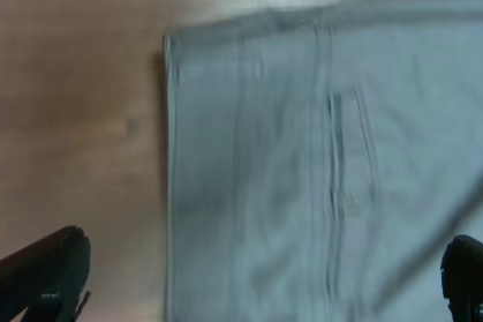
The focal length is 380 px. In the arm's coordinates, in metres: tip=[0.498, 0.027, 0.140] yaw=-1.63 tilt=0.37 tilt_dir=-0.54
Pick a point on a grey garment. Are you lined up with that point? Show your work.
Grey garment: pixel (389, 124)
Spot straight below the gripper: (227, 140)
Gap right in the picture ~ 0.100 m
Gap up in the picture ~ 0.011 m
Picture right, in the arm's axes = (cos(yaw), sin(yaw)) = (cos(-1.63), sin(-1.63)) = (-0.059, -0.998)
Picture up, in the arm's axes = (-sin(yaw), cos(yaw)) = (0.998, -0.059)
Move = gap right * picture right + gap up * picture up = 0.100 * (-0.059, -0.998) + 0.011 * (0.998, -0.059) = (0.005, -0.100) m
Goal = tip + move = (0.498, 0.027) + (0.005, -0.100) = (0.503, -0.073) m
Distance to move = sqrt(0.005**2 + (-0.100)**2) = 0.100 m
Lined up (within 0.02 m)? 0.100 >= 0.02, so no
